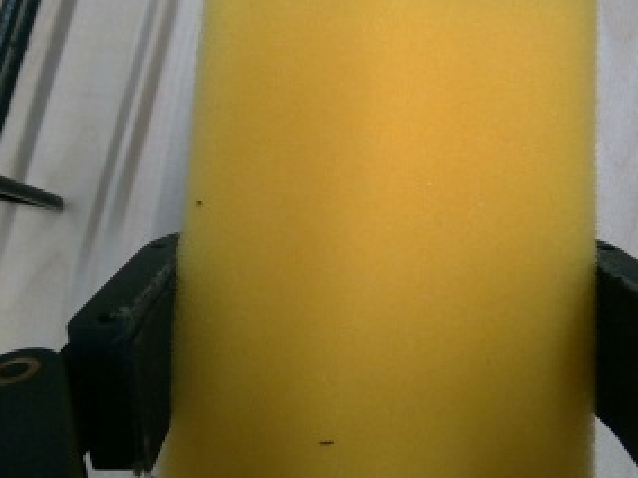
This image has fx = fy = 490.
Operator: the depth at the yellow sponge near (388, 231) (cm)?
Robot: 7.6
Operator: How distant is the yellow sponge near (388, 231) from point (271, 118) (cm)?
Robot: 2.5
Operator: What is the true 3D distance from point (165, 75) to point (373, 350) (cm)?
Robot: 12.4
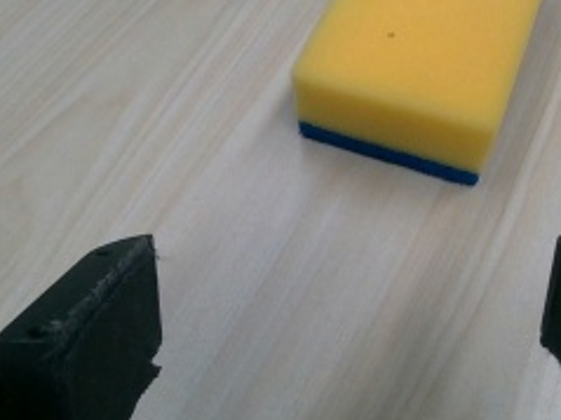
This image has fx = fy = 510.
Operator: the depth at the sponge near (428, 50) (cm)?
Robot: 16.5
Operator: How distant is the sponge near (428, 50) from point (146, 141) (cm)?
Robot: 11.1
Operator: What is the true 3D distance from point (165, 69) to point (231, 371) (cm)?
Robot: 13.2
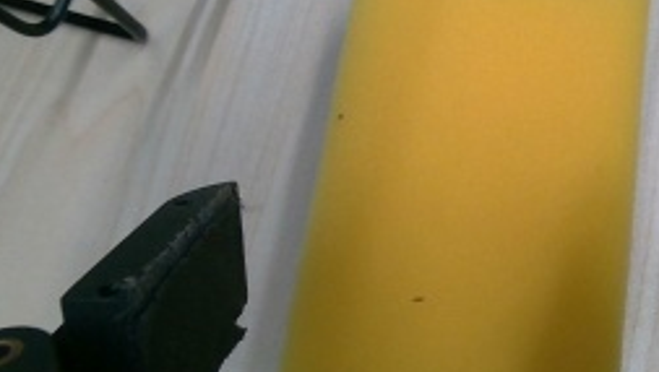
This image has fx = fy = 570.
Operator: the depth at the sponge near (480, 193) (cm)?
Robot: 11.7
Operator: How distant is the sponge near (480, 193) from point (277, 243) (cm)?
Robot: 6.2
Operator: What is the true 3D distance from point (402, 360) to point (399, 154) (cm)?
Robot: 4.3
